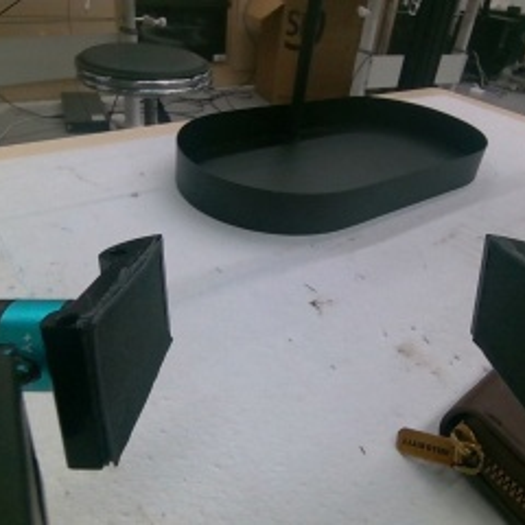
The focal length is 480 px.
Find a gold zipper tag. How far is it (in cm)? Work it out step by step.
Pixel: (456, 451)
Endpoints: (402, 428), (481, 454)
Span in pixels = sqrt((481 - 402)^2 + (454 - 428)^2) = 83 px
Actual span ≈ 3.0 cm
Depth = focal length * actual span / span in pixels = 480 * 3.0 / 83 = 17.3 cm
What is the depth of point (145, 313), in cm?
9.3
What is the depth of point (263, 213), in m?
0.29
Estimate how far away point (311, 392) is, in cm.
19.8
